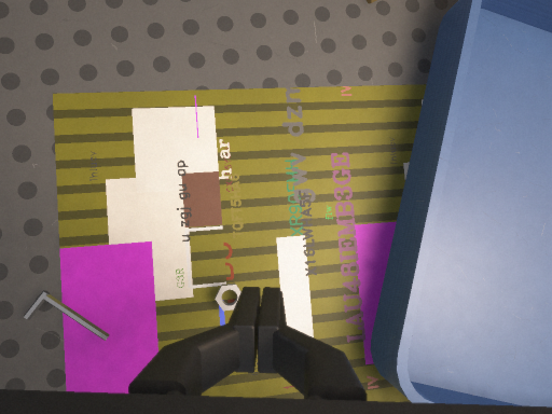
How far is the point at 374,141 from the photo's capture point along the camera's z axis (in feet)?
0.74

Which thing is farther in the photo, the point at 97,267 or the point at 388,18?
the point at 388,18

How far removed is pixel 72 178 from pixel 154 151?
0.04 m

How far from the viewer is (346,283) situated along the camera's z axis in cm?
21.7

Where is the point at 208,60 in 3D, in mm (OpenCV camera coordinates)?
(-38, -81, 215)

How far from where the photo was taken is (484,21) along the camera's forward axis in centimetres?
23.8

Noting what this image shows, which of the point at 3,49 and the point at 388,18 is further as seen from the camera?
the point at 388,18

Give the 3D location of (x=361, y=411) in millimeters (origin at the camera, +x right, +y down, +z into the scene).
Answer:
(19, 46, 87)

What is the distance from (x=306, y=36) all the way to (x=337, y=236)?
0.12m

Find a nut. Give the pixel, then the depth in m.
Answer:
(220, 293), 0.200 m

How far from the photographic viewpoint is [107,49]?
20.8 cm

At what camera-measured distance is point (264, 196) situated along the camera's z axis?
21.4cm

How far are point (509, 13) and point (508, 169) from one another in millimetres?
96

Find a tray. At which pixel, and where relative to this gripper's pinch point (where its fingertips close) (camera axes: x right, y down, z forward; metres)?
[479,218], offset (0.126, -0.033, 0.073)

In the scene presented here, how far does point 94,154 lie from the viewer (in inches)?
7.97

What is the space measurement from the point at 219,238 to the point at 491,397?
0.18 m

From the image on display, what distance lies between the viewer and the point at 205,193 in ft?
0.69

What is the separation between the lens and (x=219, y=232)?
20.9 centimetres

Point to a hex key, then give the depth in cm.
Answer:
(66, 311), 19.2 cm
